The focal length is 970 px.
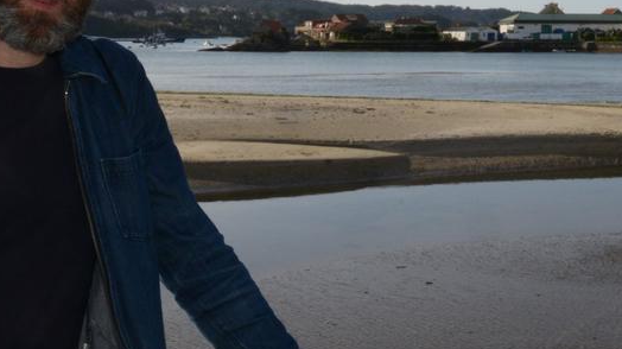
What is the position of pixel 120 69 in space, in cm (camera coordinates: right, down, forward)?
(-48, -27, 250)

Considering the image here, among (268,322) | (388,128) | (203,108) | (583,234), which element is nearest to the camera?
(268,322)

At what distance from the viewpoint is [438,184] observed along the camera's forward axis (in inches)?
710

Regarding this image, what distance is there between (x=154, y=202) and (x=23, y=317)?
19.1 inches

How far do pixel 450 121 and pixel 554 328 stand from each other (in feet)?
61.6

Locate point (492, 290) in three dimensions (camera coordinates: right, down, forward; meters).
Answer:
(1.99, 1.27, 10.59)

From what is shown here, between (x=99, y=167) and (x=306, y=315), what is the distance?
24.9 ft

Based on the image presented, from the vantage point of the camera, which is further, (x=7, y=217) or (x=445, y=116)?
(x=445, y=116)

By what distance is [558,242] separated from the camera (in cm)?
1285

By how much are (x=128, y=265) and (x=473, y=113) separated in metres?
29.0

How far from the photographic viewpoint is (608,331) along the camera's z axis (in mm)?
9037

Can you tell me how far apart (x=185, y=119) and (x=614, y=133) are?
12167mm

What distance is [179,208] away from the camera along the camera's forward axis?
2609mm

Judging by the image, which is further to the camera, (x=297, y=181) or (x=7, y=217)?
(x=297, y=181)

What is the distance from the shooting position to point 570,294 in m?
10.3

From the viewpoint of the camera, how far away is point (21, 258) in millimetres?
2254

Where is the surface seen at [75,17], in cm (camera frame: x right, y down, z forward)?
(-58, -39, 242)

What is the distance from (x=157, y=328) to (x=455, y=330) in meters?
7.02

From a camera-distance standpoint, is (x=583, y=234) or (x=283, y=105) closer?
(x=583, y=234)

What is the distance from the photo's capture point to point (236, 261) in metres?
2.65

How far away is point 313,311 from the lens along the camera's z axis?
9888mm

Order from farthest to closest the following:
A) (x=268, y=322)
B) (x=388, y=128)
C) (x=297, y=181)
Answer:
(x=388, y=128) > (x=297, y=181) > (x=268, y=322)

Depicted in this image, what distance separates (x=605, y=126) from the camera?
24.9m
